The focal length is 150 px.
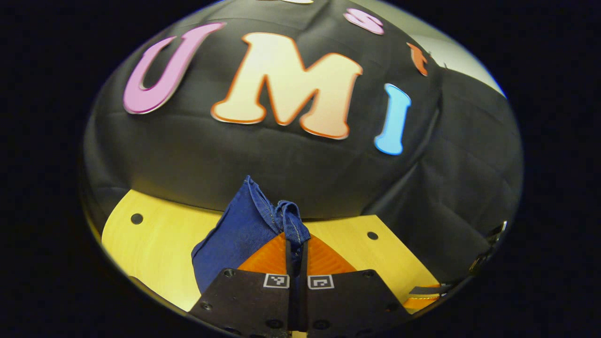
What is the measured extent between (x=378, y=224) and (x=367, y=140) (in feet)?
1.20

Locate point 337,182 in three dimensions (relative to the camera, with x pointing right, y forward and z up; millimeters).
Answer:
(109, 427, -35)

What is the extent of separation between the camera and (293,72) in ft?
0.83

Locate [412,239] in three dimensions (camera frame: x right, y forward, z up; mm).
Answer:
(447, 420, -306)

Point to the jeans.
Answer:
(243,235)

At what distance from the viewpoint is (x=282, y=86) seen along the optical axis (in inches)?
10.40

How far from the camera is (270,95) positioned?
0.27 metres

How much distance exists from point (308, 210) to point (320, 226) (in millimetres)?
83

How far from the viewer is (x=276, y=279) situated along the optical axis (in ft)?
0.20

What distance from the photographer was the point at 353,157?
39.6cm

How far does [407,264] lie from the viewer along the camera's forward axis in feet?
0.89

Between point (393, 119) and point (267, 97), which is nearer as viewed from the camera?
point (267, 97)

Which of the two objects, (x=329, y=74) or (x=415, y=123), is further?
(x=415, y=123)

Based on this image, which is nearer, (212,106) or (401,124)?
(212,106)

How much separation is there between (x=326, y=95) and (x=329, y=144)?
13.5 centimetres

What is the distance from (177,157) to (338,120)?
41.0cm

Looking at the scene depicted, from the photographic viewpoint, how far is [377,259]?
30.8 cm

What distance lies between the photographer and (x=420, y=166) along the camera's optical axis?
1.344 feet
